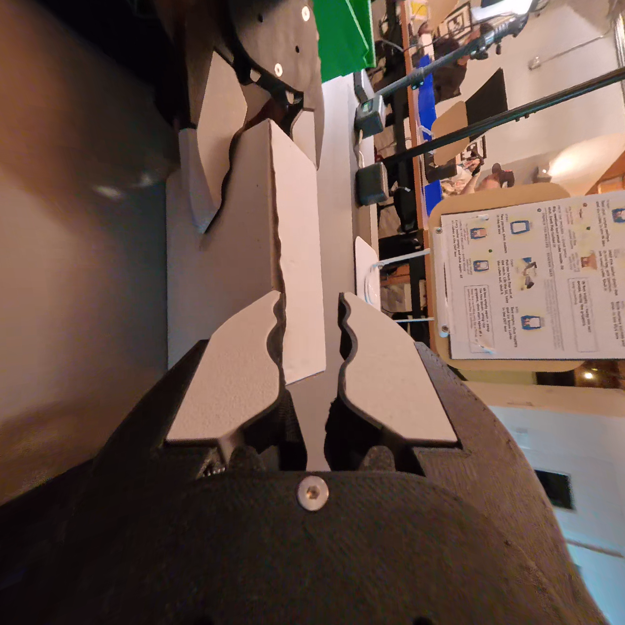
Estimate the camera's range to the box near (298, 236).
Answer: Approximately 6.6 inches.
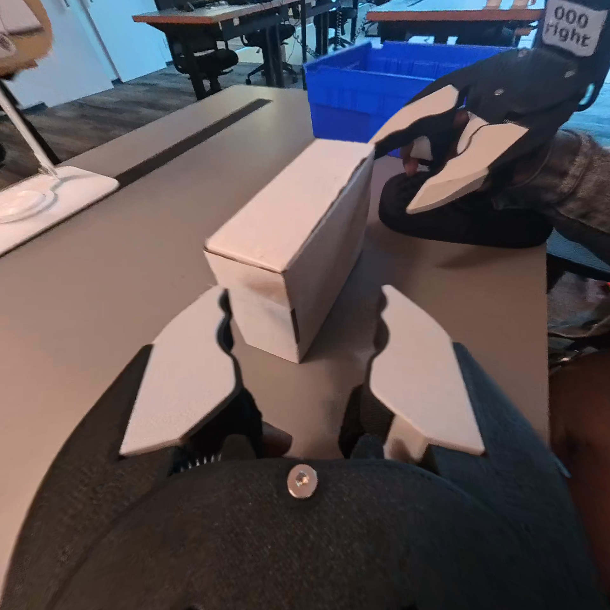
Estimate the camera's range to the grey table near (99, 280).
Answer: Approximately 11.1 inches.
